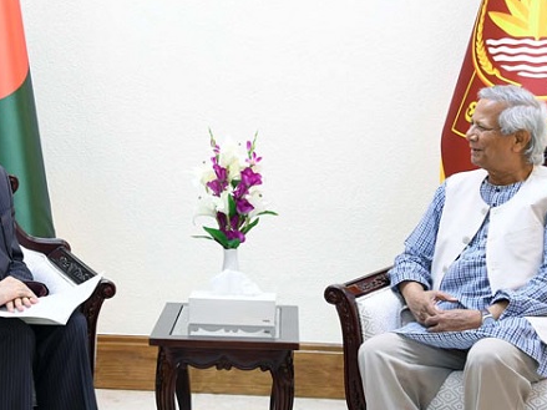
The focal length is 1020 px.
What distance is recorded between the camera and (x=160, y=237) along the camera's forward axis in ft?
14.8

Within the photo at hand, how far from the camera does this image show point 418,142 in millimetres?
4378

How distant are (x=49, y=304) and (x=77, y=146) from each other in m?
1.50

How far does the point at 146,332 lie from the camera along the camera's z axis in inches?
180

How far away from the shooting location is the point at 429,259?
3445 millimetres

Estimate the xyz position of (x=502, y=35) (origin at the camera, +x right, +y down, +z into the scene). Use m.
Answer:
(0.84, -0.62, 3.78)

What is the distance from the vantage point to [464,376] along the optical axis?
9.68 feet

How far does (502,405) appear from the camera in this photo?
9.37 feet

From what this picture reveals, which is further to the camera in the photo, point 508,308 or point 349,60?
point 349,60

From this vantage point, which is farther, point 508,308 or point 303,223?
point 303,223

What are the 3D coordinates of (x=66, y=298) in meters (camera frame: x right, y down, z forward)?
(-0.65, 0.29, 3.17)

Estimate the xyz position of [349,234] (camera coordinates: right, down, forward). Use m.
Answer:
(0.33, 0.13, 4.44)

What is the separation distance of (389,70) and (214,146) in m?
1.32

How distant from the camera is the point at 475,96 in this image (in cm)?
385

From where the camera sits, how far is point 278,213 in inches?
175

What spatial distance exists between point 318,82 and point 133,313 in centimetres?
131

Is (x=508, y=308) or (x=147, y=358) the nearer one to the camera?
(x=508, y=308)

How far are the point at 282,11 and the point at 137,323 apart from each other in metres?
1.52

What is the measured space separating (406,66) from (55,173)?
161cm

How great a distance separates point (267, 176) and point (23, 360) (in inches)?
67.6

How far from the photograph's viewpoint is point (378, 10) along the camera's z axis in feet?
14.3
